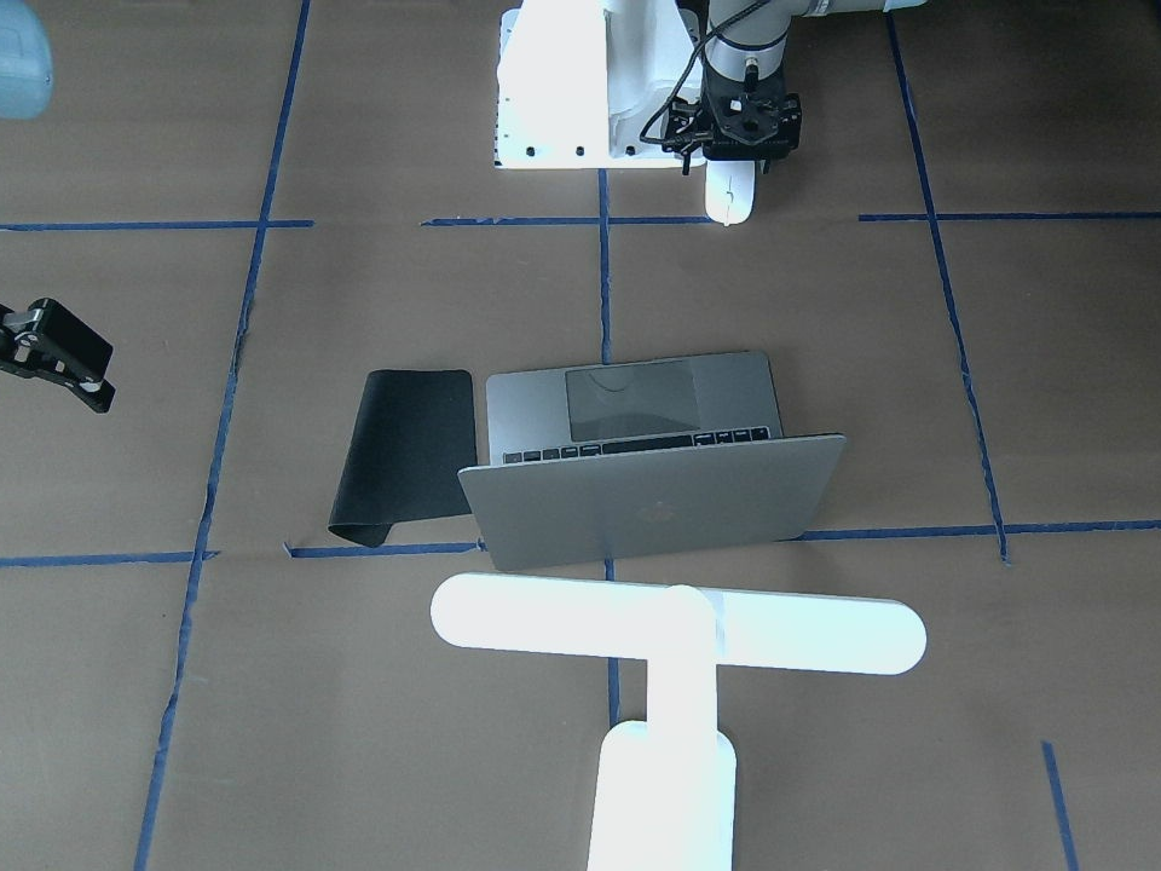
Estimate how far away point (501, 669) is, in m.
0.781
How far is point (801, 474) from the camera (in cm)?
70.1
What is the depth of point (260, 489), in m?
0.843
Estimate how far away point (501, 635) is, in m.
0.461
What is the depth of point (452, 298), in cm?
94.6
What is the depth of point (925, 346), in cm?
94.8
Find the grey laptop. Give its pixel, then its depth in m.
(641, 462), 0.653 m
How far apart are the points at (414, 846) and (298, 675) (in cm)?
18.9
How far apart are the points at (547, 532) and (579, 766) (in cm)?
21.3
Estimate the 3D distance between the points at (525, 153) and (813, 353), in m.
0.427
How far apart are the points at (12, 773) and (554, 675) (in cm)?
47.4
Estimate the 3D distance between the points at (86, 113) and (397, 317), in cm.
50.0
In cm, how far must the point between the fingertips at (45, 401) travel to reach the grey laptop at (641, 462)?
43.7
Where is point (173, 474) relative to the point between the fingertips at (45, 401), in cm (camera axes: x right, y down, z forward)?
-4.8, 6.3, 23.9
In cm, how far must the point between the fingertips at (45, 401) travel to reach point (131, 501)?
25.6
